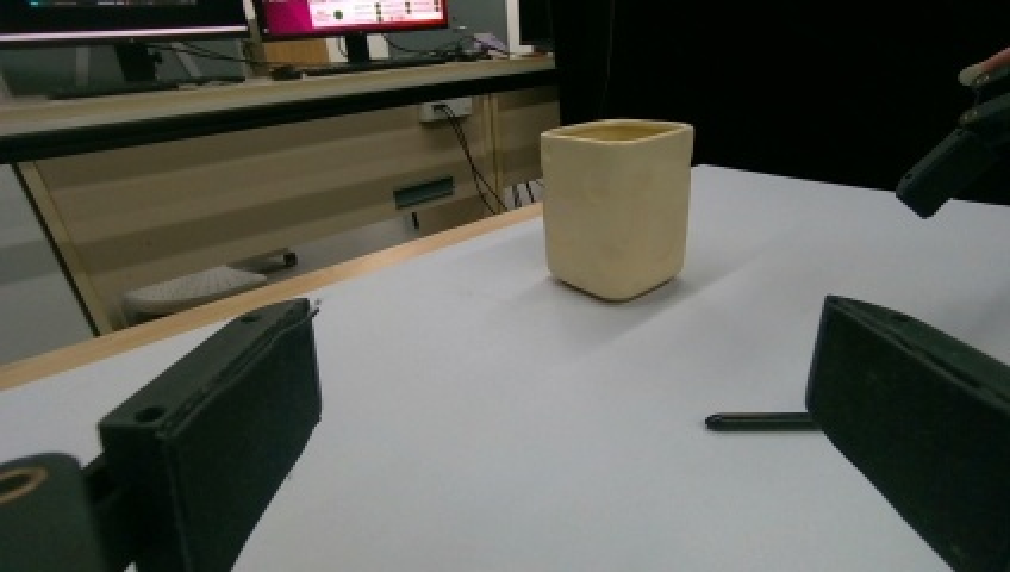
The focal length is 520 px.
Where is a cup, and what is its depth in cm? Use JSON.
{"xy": [615, 160], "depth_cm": 30.6}
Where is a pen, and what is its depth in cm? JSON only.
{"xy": [789, 420], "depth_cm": 23.0}
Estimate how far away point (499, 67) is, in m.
1.398
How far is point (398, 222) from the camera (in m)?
2.512
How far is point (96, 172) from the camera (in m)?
1.124
